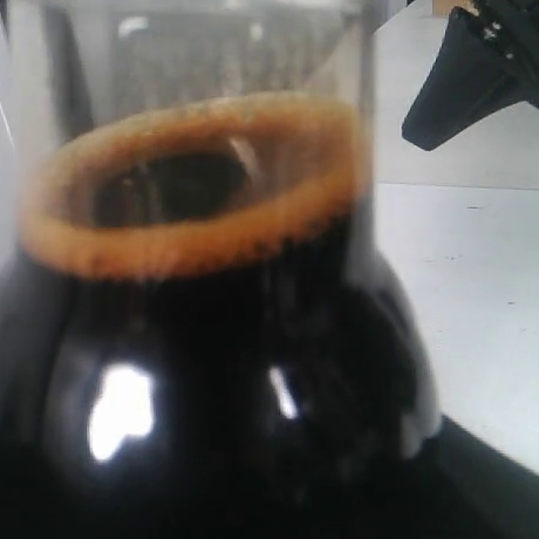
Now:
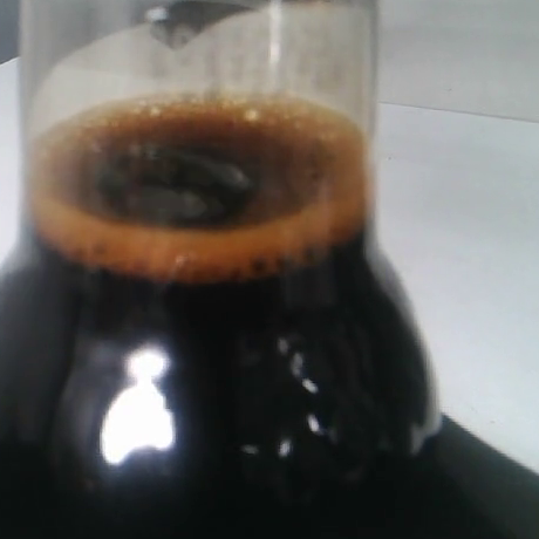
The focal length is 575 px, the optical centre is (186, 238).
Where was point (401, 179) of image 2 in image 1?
out of view
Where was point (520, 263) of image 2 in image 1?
out of view
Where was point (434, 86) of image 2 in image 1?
out of view
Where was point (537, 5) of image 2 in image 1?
out of view
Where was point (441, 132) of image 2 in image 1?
out of view
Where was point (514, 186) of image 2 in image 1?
out of view
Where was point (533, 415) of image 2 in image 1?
out of view
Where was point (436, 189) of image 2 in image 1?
out of view
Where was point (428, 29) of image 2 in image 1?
out of view
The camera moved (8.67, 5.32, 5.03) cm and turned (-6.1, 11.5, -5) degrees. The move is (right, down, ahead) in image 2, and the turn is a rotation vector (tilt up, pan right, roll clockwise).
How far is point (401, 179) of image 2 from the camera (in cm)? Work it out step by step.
In image 1: out of view, so can't triangulate
Depth by eye ≈ 46.6 cm
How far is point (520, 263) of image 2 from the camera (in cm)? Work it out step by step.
In image 1: out of view, so can't triangulate
Depth by eye ≈ 36.2 cm
